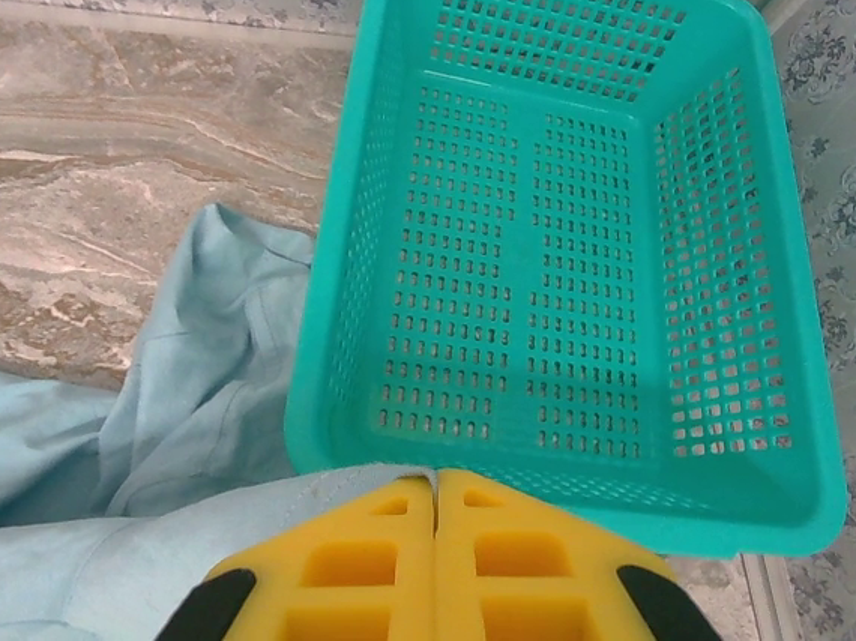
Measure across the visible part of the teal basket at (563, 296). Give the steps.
Real span ≈ 26.1 cm
Edges: (327, 190), (811, 283)
Span in pixels = √((811 − 327)² + (283 − 190)²) = 493 px
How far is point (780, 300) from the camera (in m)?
0.318
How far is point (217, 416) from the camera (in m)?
0.309
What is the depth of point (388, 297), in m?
0.371
